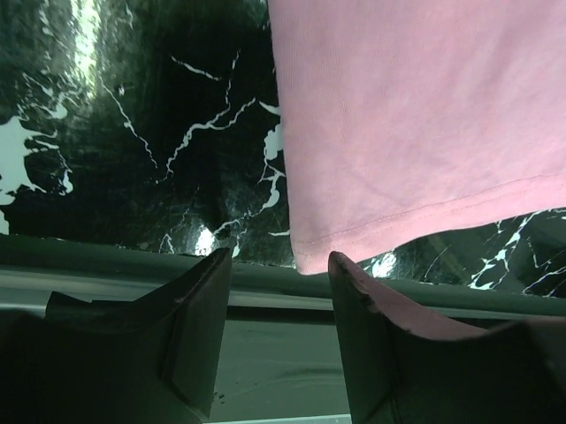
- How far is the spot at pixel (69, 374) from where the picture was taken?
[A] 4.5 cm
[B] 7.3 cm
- A
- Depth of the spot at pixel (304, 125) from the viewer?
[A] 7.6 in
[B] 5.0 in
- B
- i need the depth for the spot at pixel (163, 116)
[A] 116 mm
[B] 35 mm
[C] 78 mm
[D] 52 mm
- A
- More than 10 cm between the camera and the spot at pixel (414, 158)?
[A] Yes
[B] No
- A
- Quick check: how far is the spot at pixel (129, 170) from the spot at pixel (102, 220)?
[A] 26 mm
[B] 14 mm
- A
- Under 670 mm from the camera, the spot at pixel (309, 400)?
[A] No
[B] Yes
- B
